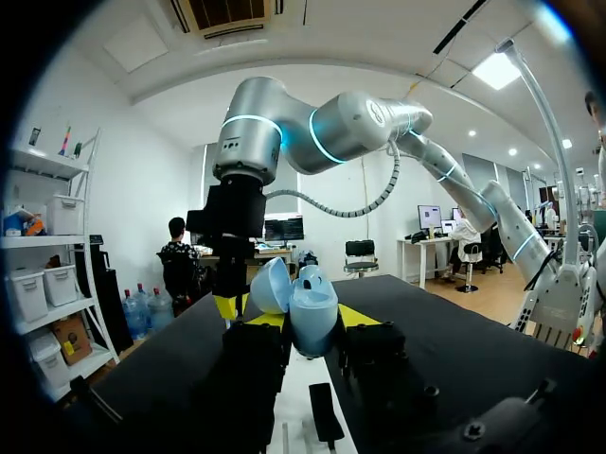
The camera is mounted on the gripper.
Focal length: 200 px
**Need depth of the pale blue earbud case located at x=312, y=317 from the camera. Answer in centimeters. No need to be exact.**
Approximately 9 cm

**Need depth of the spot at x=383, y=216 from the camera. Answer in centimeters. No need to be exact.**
Approximately 281 cm

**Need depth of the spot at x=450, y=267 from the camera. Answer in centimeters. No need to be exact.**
Approximately 265 cm

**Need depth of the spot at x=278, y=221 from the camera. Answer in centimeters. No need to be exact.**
Approximately 267 cm

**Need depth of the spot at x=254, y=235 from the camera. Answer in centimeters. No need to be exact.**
Approximately 25 cm

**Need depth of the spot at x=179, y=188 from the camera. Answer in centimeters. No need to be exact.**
Approximately 250 cm

